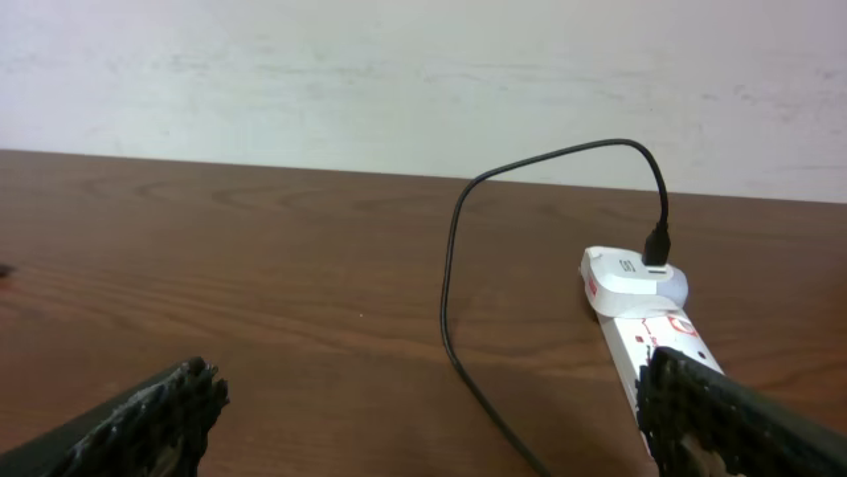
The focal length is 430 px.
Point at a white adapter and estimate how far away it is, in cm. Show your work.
Location: (637, 293)
Endpoints: (603, 334), (684, 302)
Span in pixels = sqrt((684 - 603)**2 + (334 - 302)**2) = 87 px
Physical span ~ 6.6 cm
Distance from the camera = focal length * physical span / span in pixels = 430 * 6.6 / 87 = 32.6 cm
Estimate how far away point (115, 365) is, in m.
0.320
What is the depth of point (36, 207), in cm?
54.6
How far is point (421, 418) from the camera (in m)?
0.281
